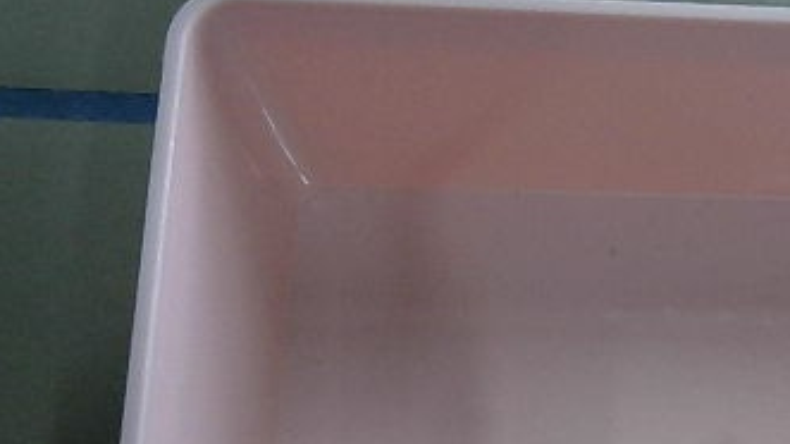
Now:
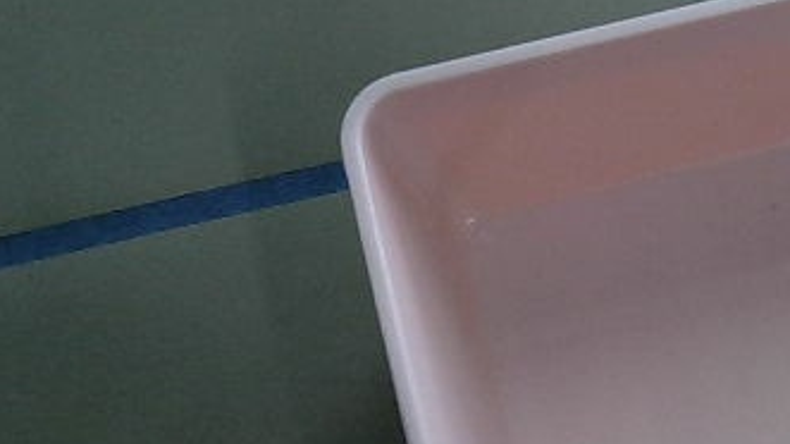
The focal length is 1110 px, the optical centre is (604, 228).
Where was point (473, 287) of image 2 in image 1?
[287, 248]
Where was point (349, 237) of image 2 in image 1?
hidden
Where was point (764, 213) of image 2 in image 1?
[598, 253]
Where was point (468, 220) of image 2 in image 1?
[303, 182]
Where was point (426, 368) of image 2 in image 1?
[169, 272]
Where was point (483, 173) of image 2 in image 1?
[319, 128]
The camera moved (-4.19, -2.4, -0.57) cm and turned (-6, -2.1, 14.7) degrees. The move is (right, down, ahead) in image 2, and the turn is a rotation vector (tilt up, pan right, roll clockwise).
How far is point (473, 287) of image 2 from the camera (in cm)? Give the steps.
Same point in image 1: (287, 248)
Lens distortion: small
With the camera's turn undone = (287, 248) rotated by (6, 2.1, -14.7) degrees = (331, 207)
Disparity in x = 331 - 473 = -142 px
Pixels from centre = 331 - 604 = -273 px
Depth = (focal length · move right - pixels from centre · move ahead) / disparity = (1110 · (-4.19) - (-273) · (-0.57)) / (-142) = (-4650.9 - 155.61) / (-142) = -4806.51 / (-142) = 33.8 cm
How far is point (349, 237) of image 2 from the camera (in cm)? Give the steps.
Same point in image 1: hidden, so can't triangulate
Depth ≈ 34.7 cm
